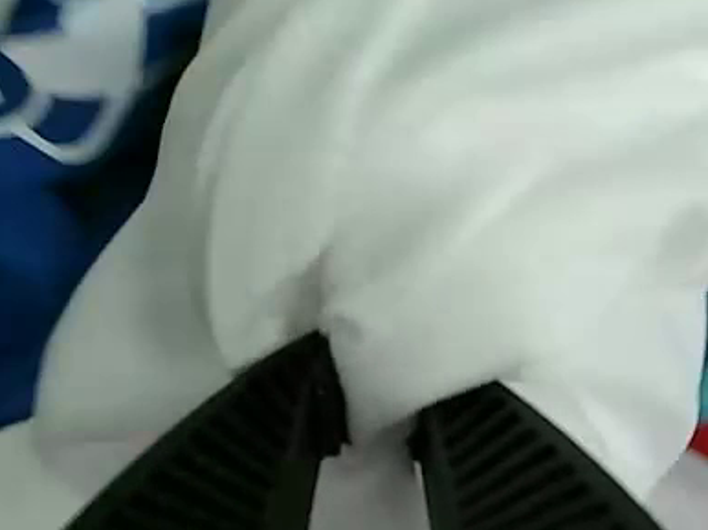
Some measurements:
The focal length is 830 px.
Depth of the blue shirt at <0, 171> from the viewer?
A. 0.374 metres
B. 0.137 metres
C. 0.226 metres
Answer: C.
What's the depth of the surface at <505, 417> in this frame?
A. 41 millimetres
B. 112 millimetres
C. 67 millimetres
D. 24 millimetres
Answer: B.
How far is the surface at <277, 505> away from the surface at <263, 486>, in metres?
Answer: 0.003 metres.
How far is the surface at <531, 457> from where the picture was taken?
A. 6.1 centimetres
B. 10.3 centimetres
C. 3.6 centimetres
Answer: B.
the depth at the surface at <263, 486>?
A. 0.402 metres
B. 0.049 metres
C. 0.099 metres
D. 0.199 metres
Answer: C.
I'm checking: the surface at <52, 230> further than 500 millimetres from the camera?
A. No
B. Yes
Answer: A.
